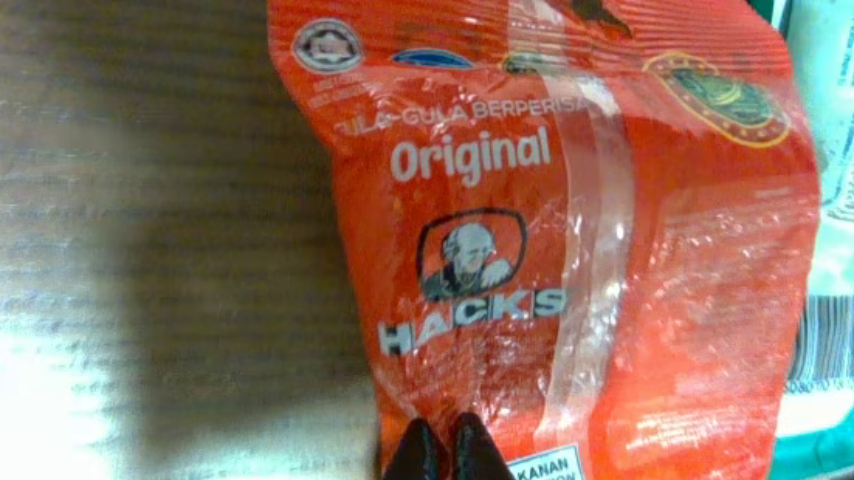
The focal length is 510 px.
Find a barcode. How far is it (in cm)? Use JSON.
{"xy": [823, 363], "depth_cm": 15.7}
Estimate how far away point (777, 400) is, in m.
0.111
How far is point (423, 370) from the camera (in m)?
0.084
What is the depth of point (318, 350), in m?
0.107
